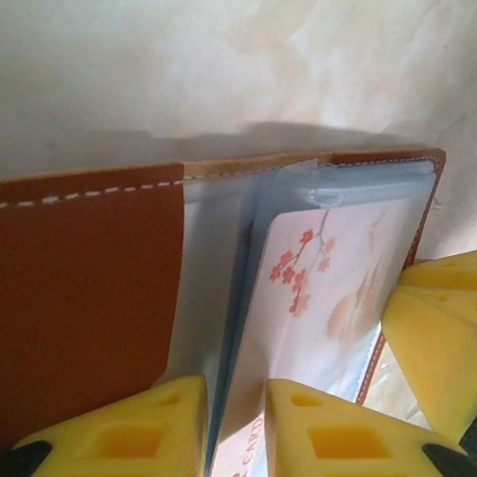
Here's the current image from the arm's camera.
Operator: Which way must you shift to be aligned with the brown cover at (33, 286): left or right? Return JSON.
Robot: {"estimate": "left"}
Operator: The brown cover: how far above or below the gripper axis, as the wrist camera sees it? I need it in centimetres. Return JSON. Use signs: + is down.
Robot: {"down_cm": -4.0}
